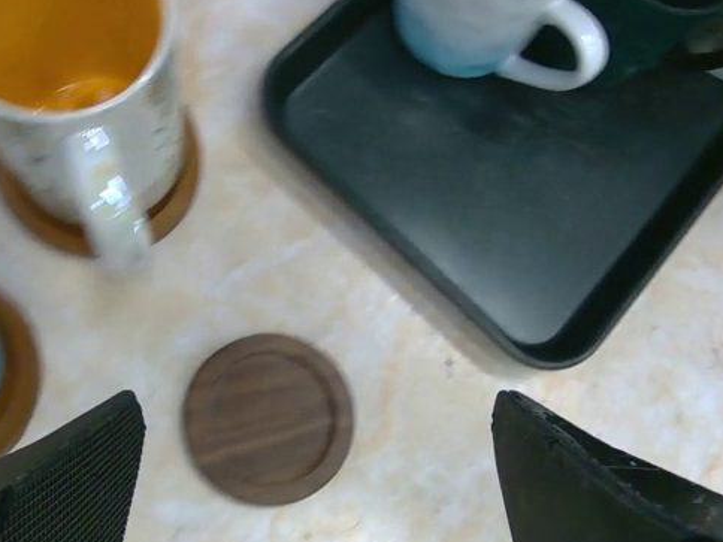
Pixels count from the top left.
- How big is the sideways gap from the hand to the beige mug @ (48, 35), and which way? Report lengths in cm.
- left: 11.6 cm
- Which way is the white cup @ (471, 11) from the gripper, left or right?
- right
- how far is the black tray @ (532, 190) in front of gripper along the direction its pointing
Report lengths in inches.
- 9.2 in
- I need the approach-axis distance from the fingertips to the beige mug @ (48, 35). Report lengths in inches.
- 7.5 in
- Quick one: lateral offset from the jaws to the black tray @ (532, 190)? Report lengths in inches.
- right: 5.1 in
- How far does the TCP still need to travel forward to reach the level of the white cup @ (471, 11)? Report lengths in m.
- 0.256 m
